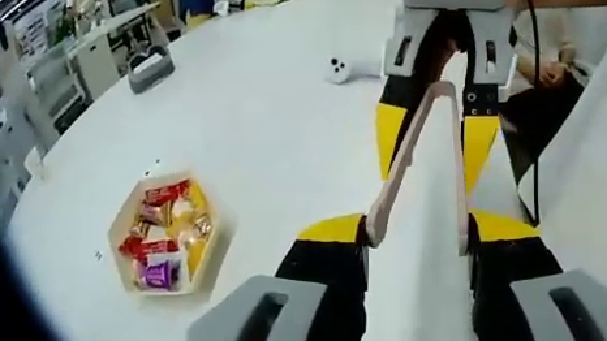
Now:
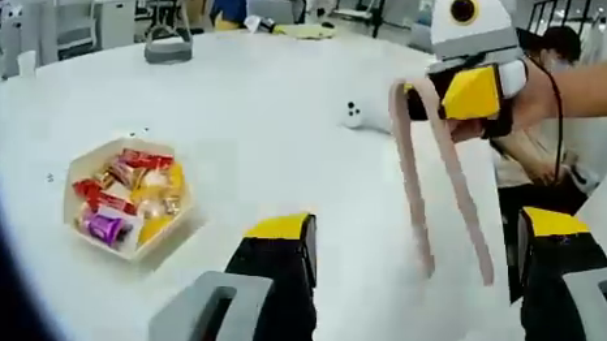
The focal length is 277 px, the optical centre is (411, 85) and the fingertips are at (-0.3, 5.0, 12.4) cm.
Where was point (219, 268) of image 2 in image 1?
[268, 272]
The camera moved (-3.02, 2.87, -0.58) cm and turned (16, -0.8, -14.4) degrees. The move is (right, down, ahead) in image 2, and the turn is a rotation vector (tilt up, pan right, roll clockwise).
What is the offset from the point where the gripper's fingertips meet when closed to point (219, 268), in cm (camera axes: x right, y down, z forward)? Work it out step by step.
Match in image 1: (268, 272)
Lens distortion: too large to triangulate
Depth by eye ≈ 17.7 cm
Right of the camera ≈ -19.0 cm
Down from the camera ≈ 18.1 cm
From the fingertips = (right, down, depth) - fingertips = (-19.0, 18.1, 17.7) - (-0.3, 5.0, 12.4) = (-18.7, 13.1, 5.3) cm
Would closing now pinch that exact spot? no
